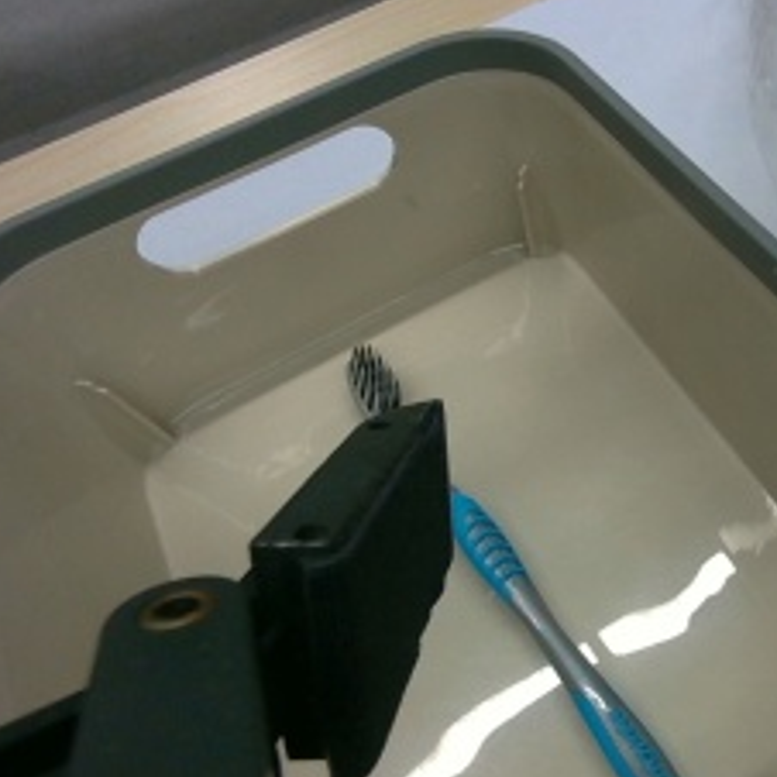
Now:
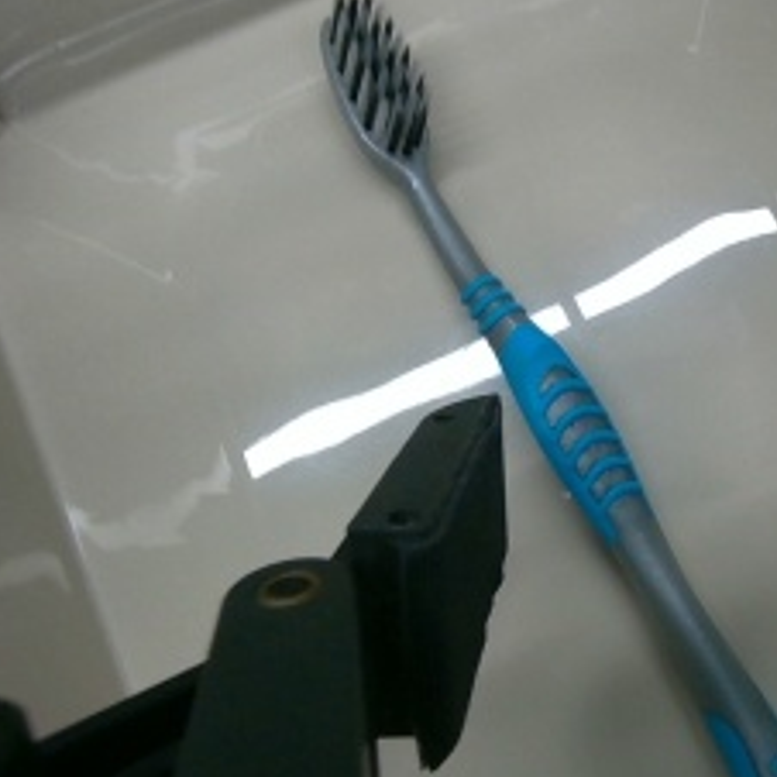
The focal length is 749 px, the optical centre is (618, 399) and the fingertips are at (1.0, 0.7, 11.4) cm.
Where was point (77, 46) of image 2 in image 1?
[218, 396]
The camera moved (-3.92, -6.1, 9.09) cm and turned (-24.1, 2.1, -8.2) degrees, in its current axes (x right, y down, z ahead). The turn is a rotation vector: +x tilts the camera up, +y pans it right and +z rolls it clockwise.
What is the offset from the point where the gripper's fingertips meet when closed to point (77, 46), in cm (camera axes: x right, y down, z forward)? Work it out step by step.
Same point in image 1: (218, 396)
Lens distortion: small
With the camera's turn undone = (218, 396) rotated by (24.1, -2.1, 8.2) degrees = (162, -14)
Disparity in x = 162 − 77 = 85 px
Pixels from centre = 162 − 618 = -456 px
Depth = (focal length × move right − pixels from centre × move ahead) / disparity = (749 × (-3.92) − (-456) × 9.09) / 85 = (-2936.08 − (-4145.04)) / 85 = 1208.96 / 85 = 14.2 cm
Right of the camera ≈ -10.4 cm
Down from the camera ≈ -6.8 cm
From the fingertips = (right, down, depth) − fingertips = (-10.4, -6.8, 14.2) − (1.0, 0.7, 11.4) = (-11.4, -7.5, 2.8) cm
Between the fingers? no
